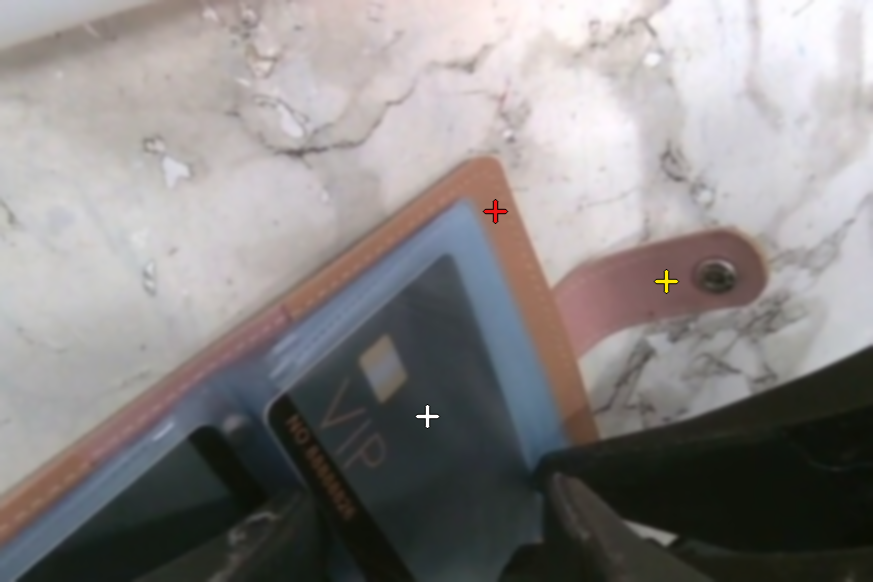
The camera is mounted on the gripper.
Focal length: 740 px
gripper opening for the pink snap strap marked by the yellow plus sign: 2.0 centimeters
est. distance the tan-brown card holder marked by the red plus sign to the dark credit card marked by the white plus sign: 4.8 centimeters
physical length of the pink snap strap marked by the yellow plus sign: 4.9 centimeters
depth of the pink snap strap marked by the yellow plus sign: 18.4 centimeters
